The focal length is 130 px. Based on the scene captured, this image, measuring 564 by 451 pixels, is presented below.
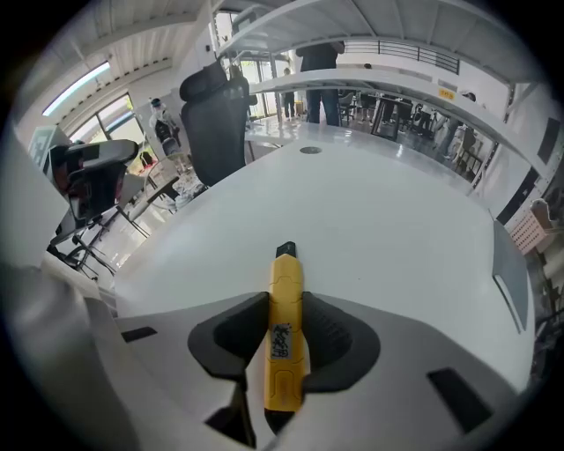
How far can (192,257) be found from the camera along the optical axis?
16.4cm

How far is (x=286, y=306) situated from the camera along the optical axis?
99 millimetres

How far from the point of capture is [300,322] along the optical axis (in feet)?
0.311

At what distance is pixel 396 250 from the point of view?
0.458 ft

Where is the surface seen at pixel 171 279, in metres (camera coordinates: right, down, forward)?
(-0.156, 0.072, 0.145)

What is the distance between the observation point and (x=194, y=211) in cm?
22.9

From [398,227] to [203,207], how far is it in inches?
13.13

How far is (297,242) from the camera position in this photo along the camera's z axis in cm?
16.4

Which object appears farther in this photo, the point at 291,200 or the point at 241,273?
the point at 291,200

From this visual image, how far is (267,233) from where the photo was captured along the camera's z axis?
0.177 m

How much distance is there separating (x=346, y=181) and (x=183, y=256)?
30.5 centimetres

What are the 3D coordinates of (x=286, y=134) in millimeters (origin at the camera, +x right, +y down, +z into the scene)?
(19, -805, 1010)

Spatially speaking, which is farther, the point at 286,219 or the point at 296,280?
the point at 286,219

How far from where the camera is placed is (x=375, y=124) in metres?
2.008

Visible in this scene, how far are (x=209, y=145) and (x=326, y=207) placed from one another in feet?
2.738

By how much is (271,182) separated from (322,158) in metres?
0.152

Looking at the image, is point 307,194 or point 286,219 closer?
point 286,219
